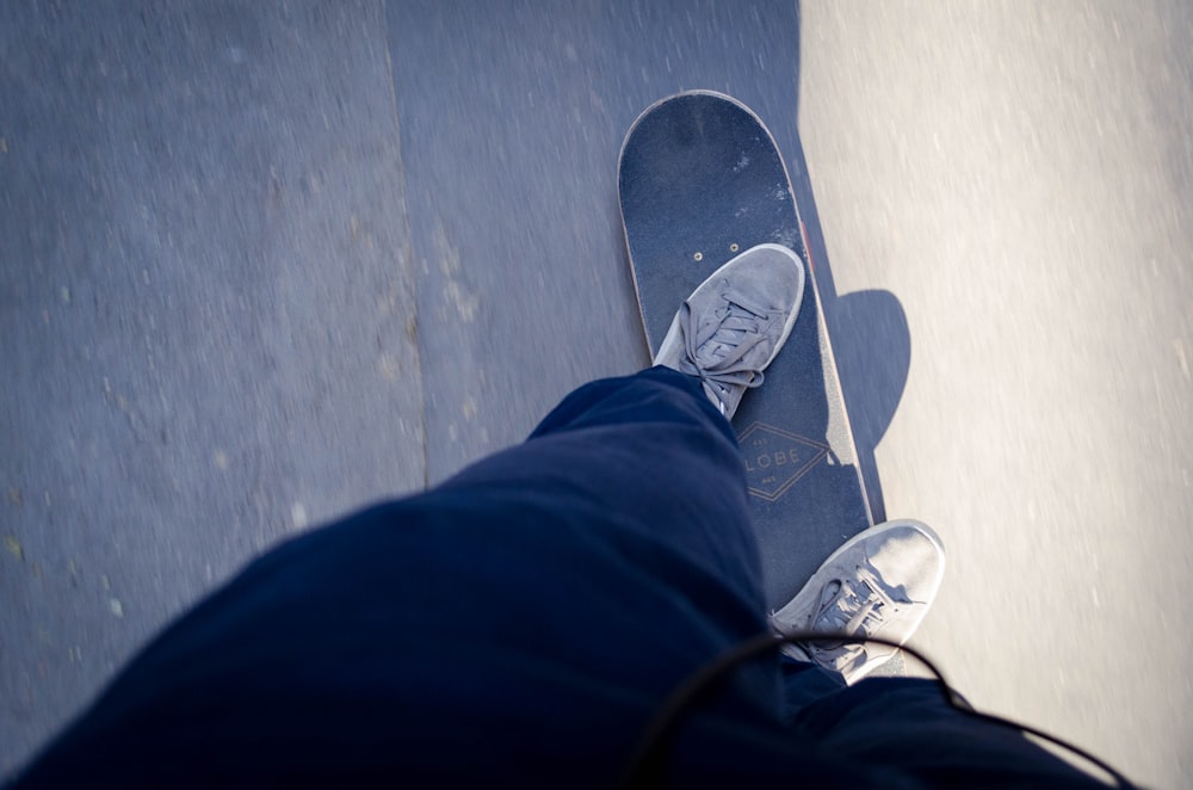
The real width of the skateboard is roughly 0.203 meters.
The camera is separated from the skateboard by 1.004 meters.
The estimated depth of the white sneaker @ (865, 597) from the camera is 0.936 meters.
